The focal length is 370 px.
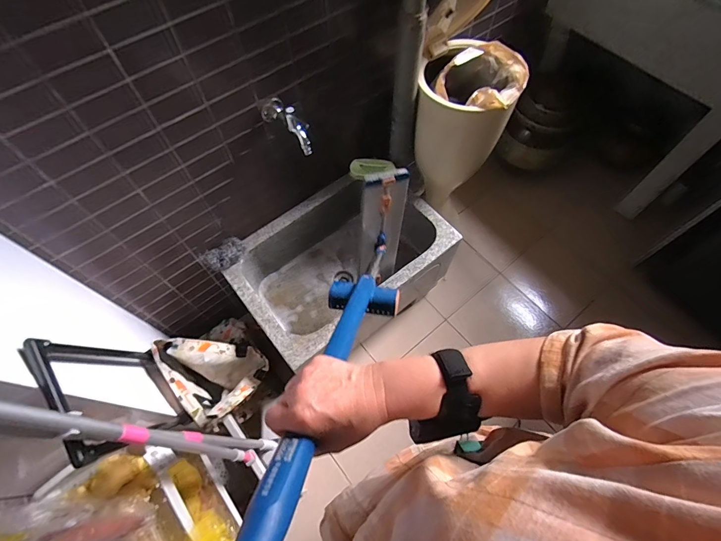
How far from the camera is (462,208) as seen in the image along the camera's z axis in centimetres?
150.6

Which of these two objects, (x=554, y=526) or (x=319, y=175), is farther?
(x=319, y=175)

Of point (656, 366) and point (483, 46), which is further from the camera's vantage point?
point (483, 46)

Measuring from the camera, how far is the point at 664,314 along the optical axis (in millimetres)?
1489

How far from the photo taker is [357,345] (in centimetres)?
129.7

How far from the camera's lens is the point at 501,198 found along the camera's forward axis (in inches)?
59.82

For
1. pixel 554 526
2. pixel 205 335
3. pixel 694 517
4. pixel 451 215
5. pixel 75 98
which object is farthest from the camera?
pixel 451 215

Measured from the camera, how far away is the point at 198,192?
33.08 inches

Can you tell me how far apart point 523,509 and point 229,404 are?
817 mm

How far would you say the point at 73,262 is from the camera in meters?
0.763

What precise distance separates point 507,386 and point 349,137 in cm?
88.7

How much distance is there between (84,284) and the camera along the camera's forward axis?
824 mm

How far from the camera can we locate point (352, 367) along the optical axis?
364 mm

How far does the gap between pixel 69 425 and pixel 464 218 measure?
4.523 ft

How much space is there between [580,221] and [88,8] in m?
1.666

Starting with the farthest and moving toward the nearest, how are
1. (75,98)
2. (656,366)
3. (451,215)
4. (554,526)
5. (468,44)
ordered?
(451,215), (468,44), (75,98), (656,366), (554,526)

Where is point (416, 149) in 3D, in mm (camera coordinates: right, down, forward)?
(169, -362, 1111)

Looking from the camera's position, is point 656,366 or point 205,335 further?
point 205,335

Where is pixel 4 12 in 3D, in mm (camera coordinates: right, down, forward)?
(-441, -320, 459)

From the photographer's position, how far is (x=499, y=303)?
1.429 meters

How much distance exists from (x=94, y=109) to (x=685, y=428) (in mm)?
801

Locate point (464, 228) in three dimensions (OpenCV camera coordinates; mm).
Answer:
(422, -172, 1505)

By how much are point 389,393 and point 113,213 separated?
700 millimetres
